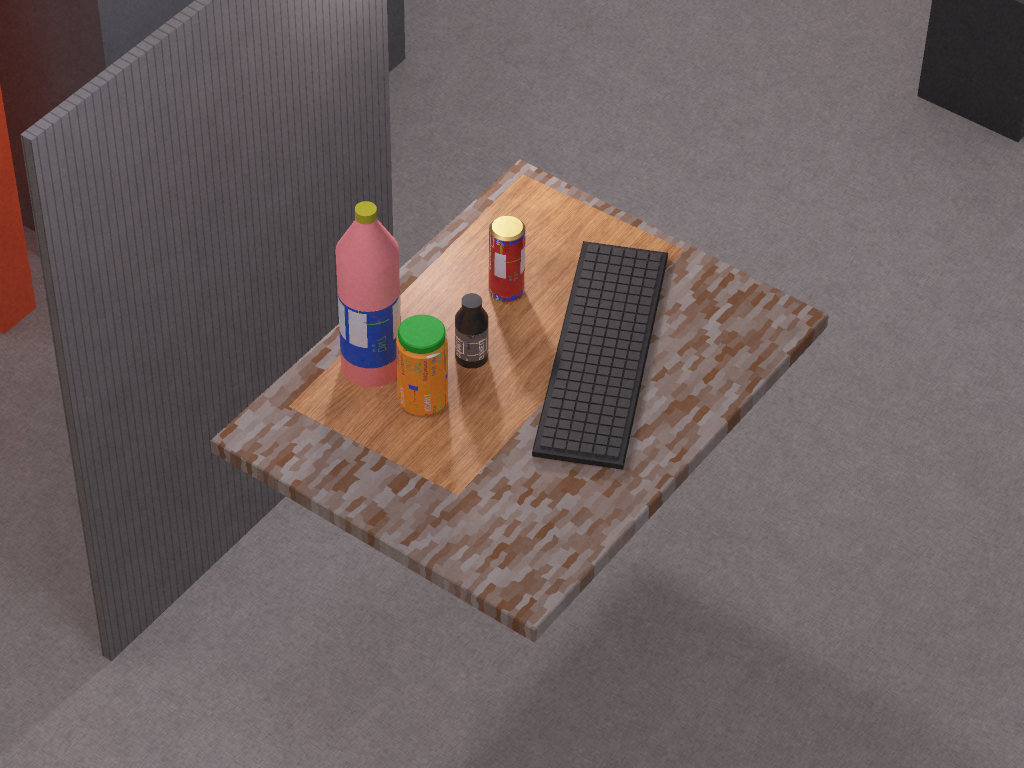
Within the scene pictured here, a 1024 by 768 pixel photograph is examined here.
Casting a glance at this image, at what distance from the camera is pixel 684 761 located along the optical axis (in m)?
4.403

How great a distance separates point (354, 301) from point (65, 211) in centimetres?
41.9

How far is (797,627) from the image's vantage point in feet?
15.060

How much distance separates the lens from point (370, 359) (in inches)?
154.88

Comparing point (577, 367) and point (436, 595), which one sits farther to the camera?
point (436, 595)

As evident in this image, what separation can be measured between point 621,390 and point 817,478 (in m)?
0.952

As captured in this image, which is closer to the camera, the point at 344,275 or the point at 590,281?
the point at 344,275

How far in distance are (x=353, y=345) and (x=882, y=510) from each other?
1239 mm

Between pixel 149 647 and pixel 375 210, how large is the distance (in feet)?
3.605

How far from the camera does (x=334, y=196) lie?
4441mm

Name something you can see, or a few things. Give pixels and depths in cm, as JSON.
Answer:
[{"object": "jar", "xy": [422, 365], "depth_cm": 385.7}, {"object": "keyboard", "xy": [601, 356], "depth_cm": 400.5}]

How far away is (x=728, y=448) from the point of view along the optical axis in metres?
4.862

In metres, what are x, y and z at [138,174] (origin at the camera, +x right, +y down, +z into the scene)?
(-0.533, -0.299, 3.944)

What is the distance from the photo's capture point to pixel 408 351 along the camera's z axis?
12.635 ft

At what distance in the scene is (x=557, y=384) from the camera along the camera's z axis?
12.998 ft

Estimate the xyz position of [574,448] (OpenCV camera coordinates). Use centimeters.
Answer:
(8.8, 9.0, 387.8)

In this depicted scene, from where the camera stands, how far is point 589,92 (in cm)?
550.9

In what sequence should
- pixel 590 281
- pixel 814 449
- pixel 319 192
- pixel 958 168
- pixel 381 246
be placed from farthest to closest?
pixel 958 168 → pixel 814 449 → pixel 319 192 → pixel 590 281 → pixel 381 246
